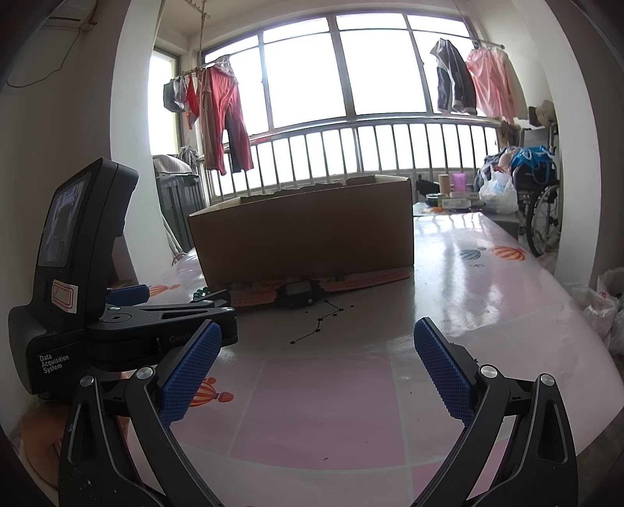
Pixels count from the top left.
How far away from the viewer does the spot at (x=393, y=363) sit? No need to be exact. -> It's 16 centimeters away.
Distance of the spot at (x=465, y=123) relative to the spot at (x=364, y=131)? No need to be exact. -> I get 92 centimeters.
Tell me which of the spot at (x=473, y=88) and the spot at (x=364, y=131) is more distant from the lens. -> My answer is the spot at (x=364, y=131).
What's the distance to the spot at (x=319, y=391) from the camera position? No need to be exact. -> Around 15 centimeters.
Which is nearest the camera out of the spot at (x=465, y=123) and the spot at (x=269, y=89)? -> The spot at (x=465, y=123) is the nearer one.
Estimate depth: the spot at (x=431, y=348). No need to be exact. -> Maybe 9 centimeters.
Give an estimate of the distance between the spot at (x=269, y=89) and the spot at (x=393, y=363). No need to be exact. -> approx 261 centimeters
